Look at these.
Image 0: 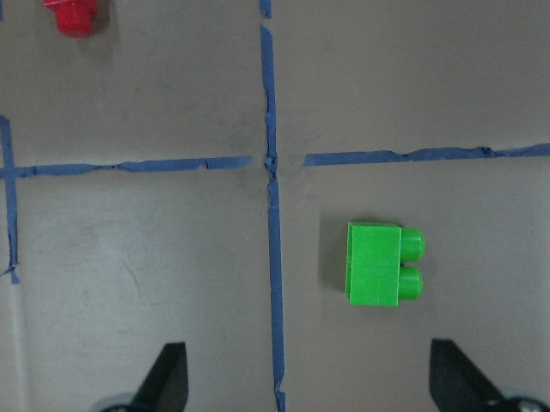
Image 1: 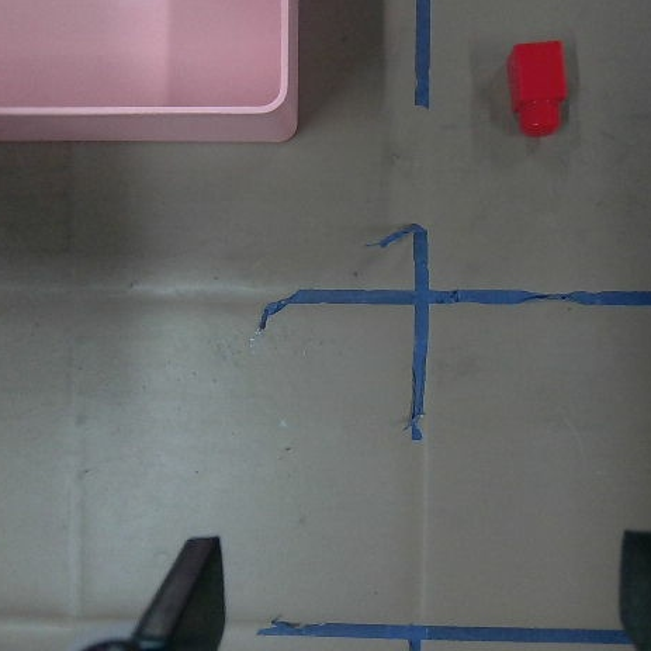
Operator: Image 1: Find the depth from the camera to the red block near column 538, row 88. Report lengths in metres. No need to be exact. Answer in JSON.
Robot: {"estimate_m": 0.43}
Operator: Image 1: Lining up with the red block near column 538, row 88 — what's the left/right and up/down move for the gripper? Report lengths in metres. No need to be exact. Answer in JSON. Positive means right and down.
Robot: {"right_m": 0.10, "down_m": -0.18}
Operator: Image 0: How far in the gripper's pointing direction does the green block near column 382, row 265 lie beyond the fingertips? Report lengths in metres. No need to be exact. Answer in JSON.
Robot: {"estimate_m": 0.15}
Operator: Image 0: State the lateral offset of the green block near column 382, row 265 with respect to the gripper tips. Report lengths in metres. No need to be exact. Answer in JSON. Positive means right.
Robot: {"right_m": 0.07}
